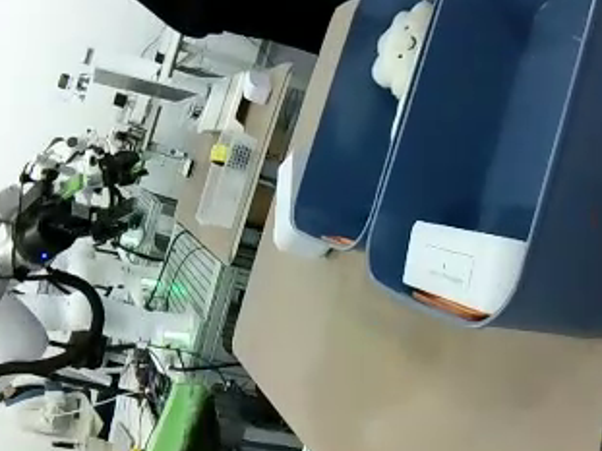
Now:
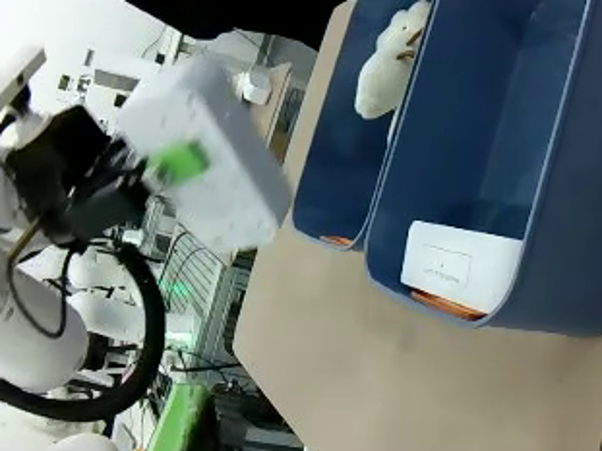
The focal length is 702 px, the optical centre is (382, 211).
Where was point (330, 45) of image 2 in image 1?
[332, 44]
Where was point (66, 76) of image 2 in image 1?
[66, 74]
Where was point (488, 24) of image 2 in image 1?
[492, 25]
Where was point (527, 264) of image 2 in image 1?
[530, 265]
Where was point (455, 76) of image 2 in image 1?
[458, 77]
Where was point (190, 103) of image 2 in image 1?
moved
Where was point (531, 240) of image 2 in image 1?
[535, 242]
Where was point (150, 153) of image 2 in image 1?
moved
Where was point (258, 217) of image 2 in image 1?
moved
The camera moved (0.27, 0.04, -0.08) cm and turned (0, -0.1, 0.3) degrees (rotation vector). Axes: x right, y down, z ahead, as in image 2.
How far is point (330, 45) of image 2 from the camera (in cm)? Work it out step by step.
Same point in image 1: (332, 44)
Lens distortion: small
With the camera's turn undone = (332, 44) rotated by (0, 0.1, -0.3) degrees = (332, 44)
Disparity in x = 332 - 330 = 2 px, too small to triangulate
Depth ~ 108.8 cm
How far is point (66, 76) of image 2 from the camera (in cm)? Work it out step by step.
Same point in image 1: (66, 74)
Lens distortion: too large to triangulate
Depth ~ 432.8 cm
